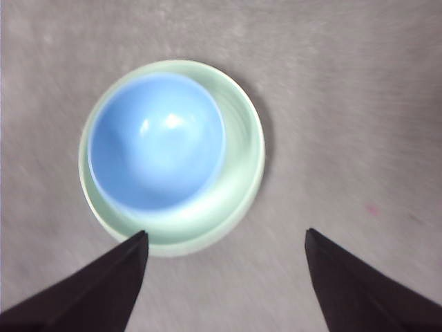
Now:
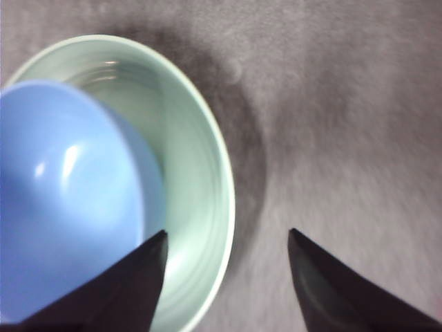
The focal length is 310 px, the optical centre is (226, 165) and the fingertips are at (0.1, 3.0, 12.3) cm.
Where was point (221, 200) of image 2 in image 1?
[249, 156]
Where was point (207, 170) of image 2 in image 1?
[240, 137]
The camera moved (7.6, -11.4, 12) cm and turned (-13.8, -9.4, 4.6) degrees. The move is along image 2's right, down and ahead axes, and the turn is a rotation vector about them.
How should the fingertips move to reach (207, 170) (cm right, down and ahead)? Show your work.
Same point in image 1: (240, 137)
Lens distortion: small
With the camera's turn undone = (240, 137) rotated by (13.8, 9.4, -4.6) degrees = (289, 54)
Parallax in y = 54 - 170 = -116 px
Pixels from centre = 54 - 165 = -111 px
Depth = (focal length × move down - pixels from centre × move ahead) / parallax = (310 × (-11.4) - (-111) × 12) / (-116) = (-3534 - (-1332)) / (-116) = -2202 / (-116) = 19.0 cm
Right of the camera = (x - centre x) × depth / focal length = (207 - 226) × 19.0 / 310 = -1.2 cm
Down from the camera = (y - centre y) × depth / focal length = (170 - 165) × 19.0 / 310 = 0.3 cm
Offset = (right, down, depth) - fingertips = (-1.2, 0.3, 19.0) - (0.1, 3.0, 12.3) = (-1.3, -2.7, 6.7) cm
Between the fingers? no
